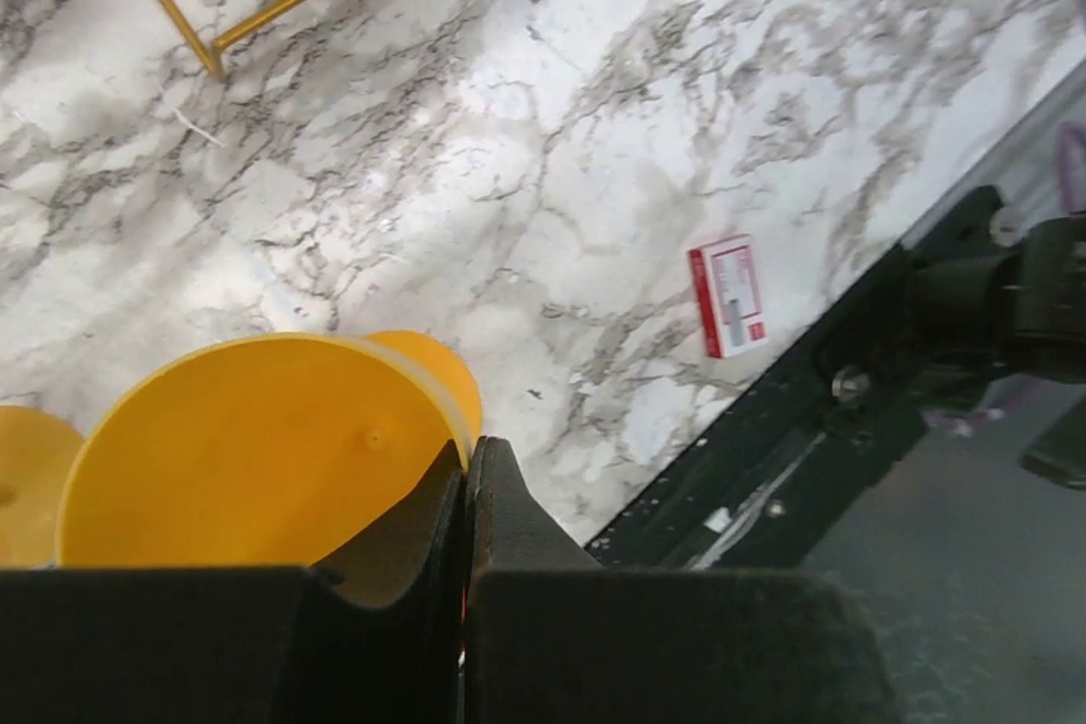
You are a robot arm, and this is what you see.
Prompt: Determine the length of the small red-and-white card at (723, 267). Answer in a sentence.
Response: Tip to tip, the small red-and-white card at (723, 267) measures about 6.7 centimeters.

